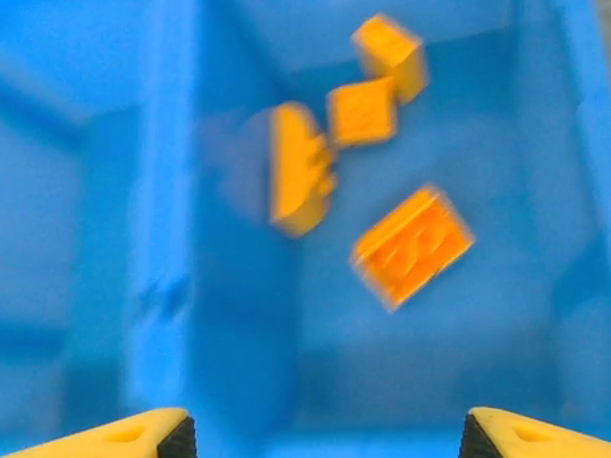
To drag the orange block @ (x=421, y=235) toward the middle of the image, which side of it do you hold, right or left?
left
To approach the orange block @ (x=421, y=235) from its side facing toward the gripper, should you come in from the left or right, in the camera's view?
left
